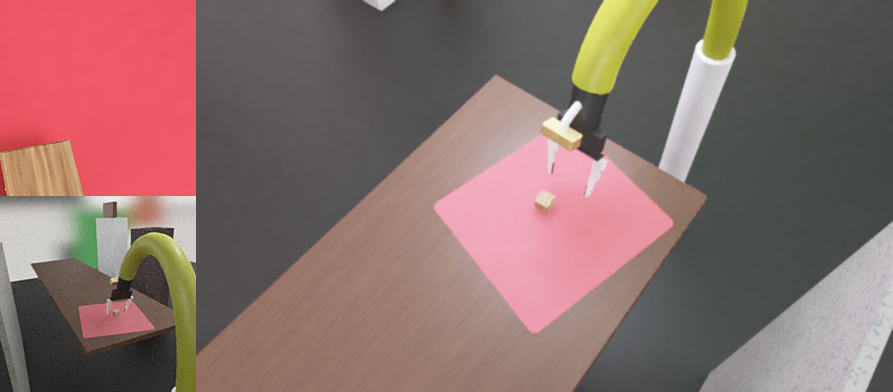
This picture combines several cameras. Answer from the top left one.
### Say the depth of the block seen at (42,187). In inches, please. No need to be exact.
6

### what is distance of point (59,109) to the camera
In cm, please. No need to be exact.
20

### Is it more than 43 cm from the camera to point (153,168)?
no

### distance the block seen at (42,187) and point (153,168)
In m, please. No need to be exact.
0.06

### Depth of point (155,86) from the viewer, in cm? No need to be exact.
21

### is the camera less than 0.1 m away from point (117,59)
no

